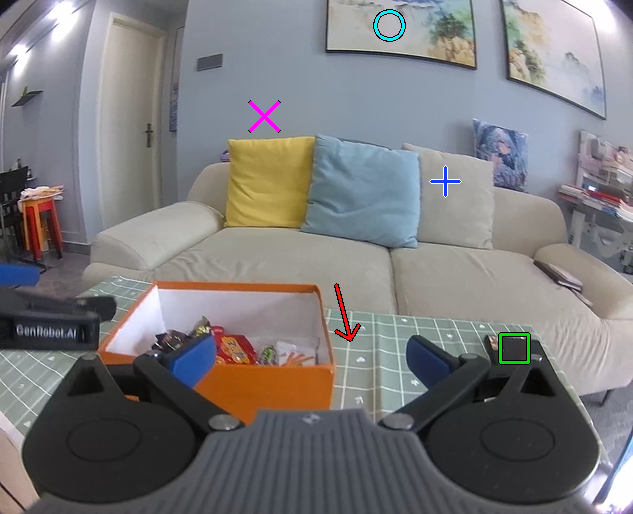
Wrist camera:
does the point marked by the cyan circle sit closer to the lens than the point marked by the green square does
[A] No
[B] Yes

[A] No

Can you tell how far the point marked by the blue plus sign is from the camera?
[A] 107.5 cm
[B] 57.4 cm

[A] 107.5 cm

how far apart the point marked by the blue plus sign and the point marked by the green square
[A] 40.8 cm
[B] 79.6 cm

[B] 79.6 cm

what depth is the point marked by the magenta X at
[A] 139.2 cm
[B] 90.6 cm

[A] 139.2 cm

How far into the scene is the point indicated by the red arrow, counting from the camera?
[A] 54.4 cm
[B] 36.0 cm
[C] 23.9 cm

[A] 54.4 cm

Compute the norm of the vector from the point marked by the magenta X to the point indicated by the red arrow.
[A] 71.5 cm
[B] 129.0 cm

[B] 129.0 cm

